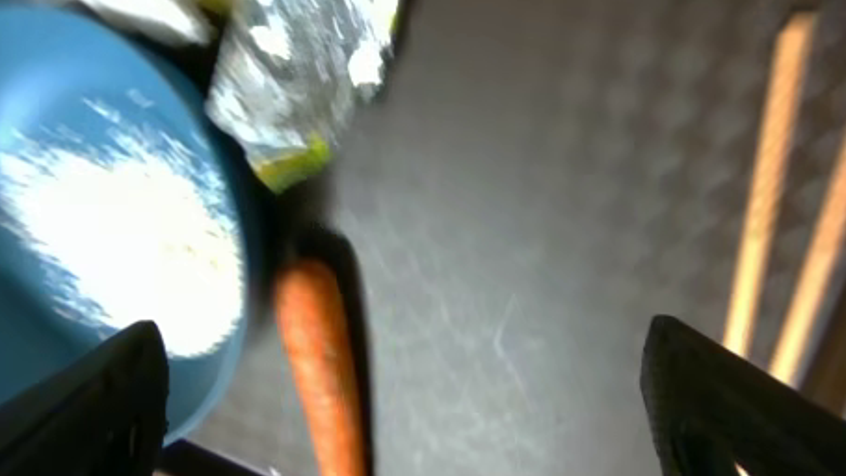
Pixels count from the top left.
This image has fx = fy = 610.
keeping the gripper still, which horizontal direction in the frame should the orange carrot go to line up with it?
right
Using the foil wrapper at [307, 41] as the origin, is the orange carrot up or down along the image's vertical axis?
down
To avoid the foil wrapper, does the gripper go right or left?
right
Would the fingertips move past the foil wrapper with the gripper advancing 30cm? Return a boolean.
True
